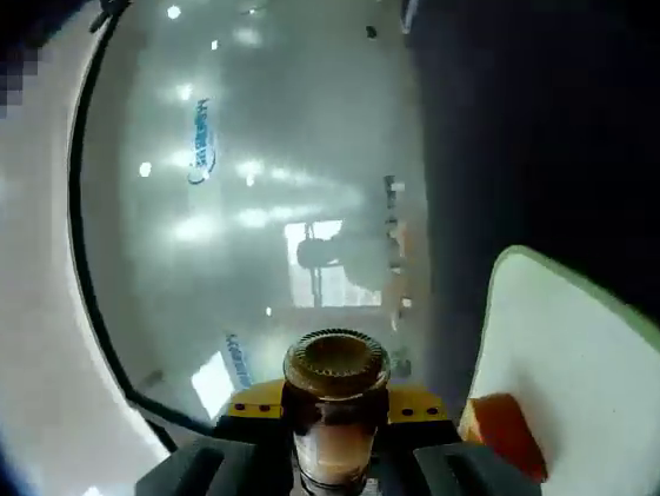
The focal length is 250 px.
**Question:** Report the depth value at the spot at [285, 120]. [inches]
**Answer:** around 20.7 inches

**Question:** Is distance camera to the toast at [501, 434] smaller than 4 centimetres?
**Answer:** no

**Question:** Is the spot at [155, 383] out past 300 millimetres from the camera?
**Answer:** yes

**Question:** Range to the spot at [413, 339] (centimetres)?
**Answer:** around 56.3 centimetres

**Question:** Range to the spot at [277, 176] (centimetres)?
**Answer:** around 55.3 centimetres

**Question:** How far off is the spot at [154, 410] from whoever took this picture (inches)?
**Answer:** around 33.5 inches

